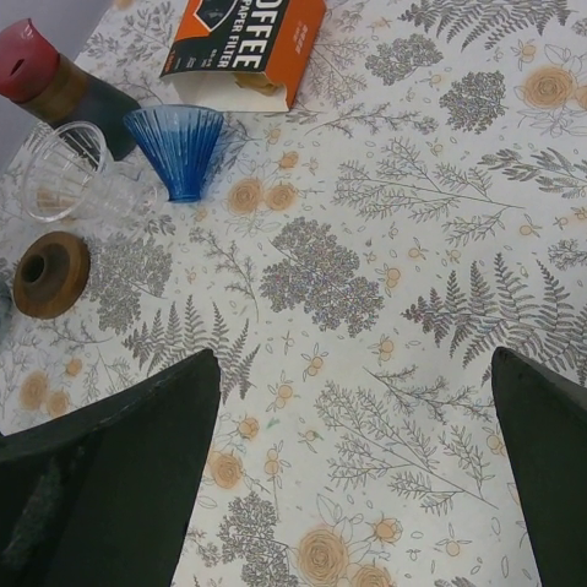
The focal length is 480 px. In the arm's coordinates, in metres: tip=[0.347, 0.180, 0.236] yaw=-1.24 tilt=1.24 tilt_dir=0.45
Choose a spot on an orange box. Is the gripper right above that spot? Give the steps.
Orange box: pixel (240, 52)
Where the gripper would land: (462, 424)
Offset right in the image ≈ -0.165 m
Offset up in the image ≈ 0.335 m
Image right, in the arm's axes = (cos(yaw), sin(yaw)) = (cos(-1.24), sin(-1.24)) = (0.325, -0.946)
Image up, in the arm's axes = (-sin(yaw), cos(yaw)) = (0.946, 0.325)
Move = offset right × image right + offset up × image up = -0.165 × (0.325, -0.946) + 0.335 × (0.946, 0.325) = (0.263, 0.265) m
Goal = tip + move = (0.347, 0.180) + (0.263, 0.265) = (0.610, 0.445) m
Distance to move = √(0.263² + 0.265²) = 0.373 m
Lined up (within 0.02 m)? 0.373 ≥ 0.02, so no
